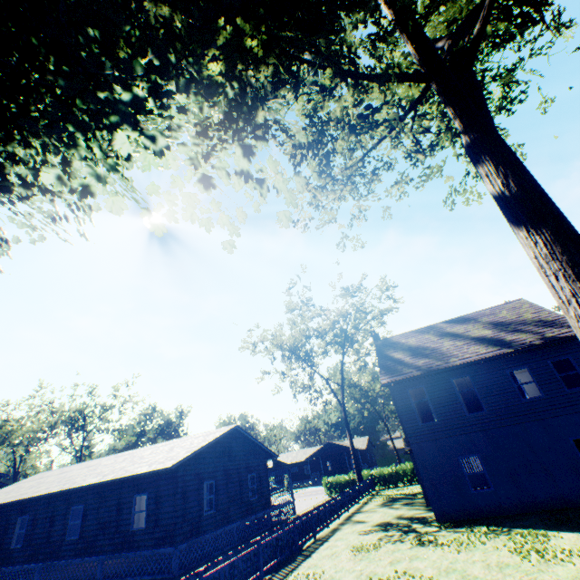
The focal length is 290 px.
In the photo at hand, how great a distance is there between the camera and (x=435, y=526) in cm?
1396

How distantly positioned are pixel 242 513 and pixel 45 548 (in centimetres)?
1149

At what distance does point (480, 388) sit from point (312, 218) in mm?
14018

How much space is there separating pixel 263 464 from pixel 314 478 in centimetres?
3996

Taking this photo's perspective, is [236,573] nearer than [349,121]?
No

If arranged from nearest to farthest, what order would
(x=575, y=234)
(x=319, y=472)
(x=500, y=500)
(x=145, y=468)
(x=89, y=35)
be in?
(x=575, y=234) < (x=89, y=35) < (x=500, y=500) < (x=145, y=468) < (x=319, y=472)

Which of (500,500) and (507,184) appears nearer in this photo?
(507,184)

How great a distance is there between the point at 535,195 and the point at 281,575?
48.8 ft

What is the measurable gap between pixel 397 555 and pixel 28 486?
1027 inches

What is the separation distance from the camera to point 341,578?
9875mm

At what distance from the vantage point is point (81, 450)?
161 feet

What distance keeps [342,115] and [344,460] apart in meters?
64.9

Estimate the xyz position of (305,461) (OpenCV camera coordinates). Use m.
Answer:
(3.31, 35.83, 60.50)

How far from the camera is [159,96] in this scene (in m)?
7.02

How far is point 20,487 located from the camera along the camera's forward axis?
2220cm

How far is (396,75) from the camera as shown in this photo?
184 inches

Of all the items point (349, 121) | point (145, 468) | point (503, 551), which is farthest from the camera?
point (145, 468)

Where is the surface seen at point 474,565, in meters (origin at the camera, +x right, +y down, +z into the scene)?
(5.69, 8.52, 8.95)

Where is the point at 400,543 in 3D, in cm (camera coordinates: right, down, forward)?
(471, 1084, 1241)

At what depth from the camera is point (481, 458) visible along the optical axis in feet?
48.5

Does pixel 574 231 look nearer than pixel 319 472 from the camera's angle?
Yes

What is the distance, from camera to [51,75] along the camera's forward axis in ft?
20.8

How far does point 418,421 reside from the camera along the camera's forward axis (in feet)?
54.2
